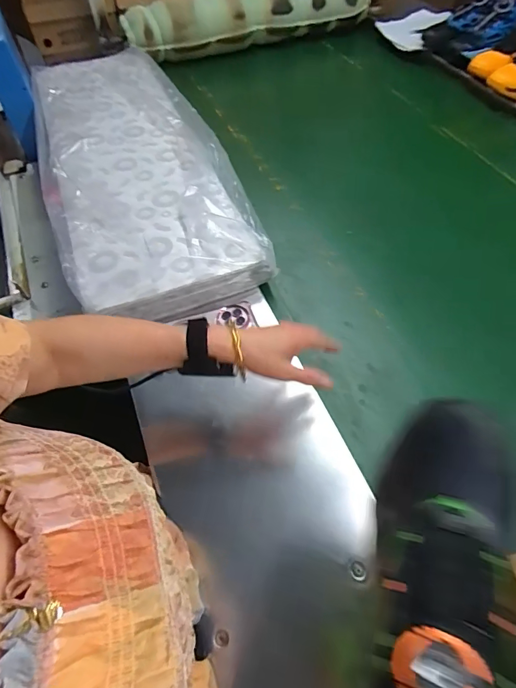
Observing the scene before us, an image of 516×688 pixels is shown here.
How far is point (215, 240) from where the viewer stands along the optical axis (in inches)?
26.02

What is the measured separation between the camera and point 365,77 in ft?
3.834

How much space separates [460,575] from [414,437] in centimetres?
9.8

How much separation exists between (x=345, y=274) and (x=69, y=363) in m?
0.493

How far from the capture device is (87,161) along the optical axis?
0.809m

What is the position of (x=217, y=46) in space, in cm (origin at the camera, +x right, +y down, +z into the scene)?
(-11.6, -85.3, 117.8)

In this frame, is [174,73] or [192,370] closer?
[192,370]

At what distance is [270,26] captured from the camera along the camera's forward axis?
4.038ft

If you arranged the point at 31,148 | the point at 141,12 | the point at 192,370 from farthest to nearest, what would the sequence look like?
1. the point at 141,12
2. the point at 31,148
3. the point at 192,370

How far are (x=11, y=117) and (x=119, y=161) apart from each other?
391mm

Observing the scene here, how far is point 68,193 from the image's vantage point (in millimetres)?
758

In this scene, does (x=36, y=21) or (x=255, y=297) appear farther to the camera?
(x=36, y=21)

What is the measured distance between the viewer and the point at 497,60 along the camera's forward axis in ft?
3.303

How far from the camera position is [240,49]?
119.5 cm

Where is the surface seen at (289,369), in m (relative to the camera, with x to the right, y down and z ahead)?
(0.033, 0.026, 0.431)

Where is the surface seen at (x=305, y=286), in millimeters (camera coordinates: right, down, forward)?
(83, -101, 718)

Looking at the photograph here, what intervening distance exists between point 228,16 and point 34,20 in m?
0.554

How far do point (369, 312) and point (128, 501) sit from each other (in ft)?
1.635

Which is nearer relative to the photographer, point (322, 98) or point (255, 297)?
point (255, 297)

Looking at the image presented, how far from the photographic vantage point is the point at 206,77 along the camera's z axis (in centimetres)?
124.2

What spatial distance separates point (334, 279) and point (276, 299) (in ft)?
0.381

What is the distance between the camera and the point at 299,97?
123.3cm

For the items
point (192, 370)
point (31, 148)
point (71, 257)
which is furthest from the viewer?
point (31, 148)
